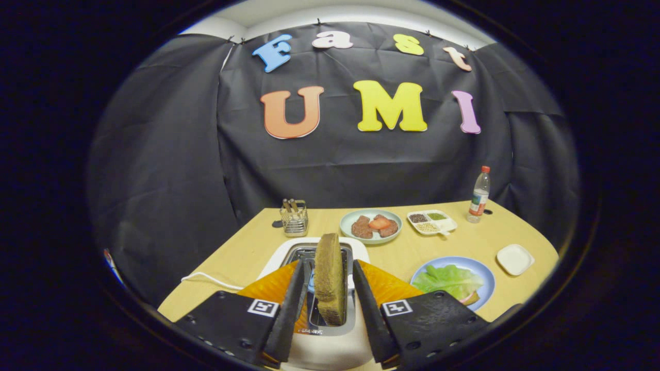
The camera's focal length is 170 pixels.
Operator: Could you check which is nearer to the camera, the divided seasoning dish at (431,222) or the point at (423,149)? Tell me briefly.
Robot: The divided seasoning dish at (431,222).
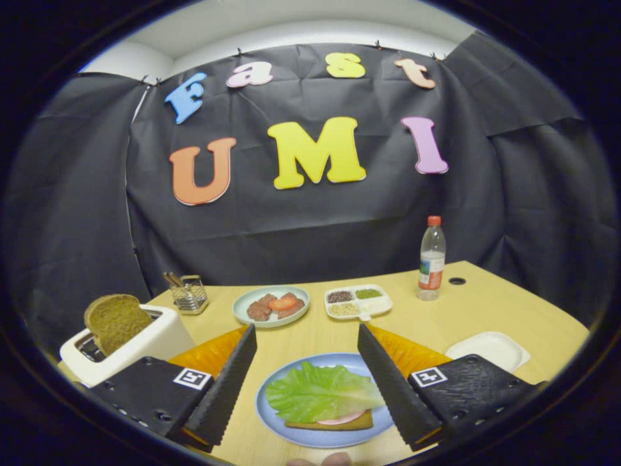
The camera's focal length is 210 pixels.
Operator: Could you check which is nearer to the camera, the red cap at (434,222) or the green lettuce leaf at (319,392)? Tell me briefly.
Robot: The green lettuce leaf.
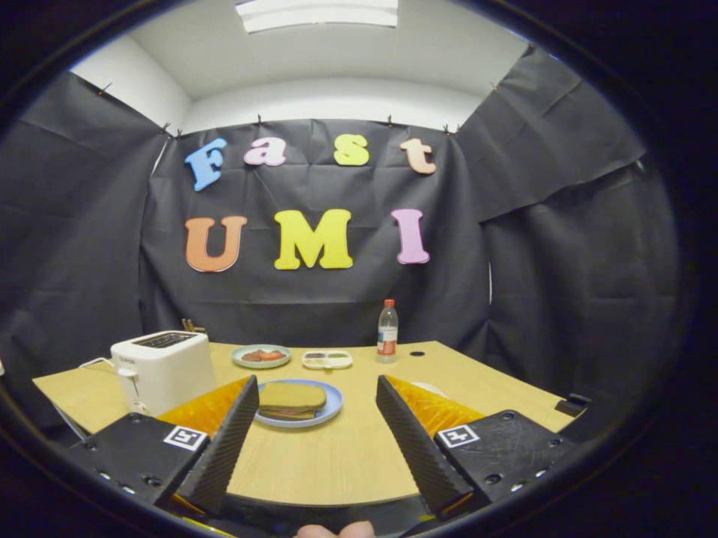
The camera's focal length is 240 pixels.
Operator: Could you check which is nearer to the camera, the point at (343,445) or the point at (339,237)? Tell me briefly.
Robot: The point at (343,445).
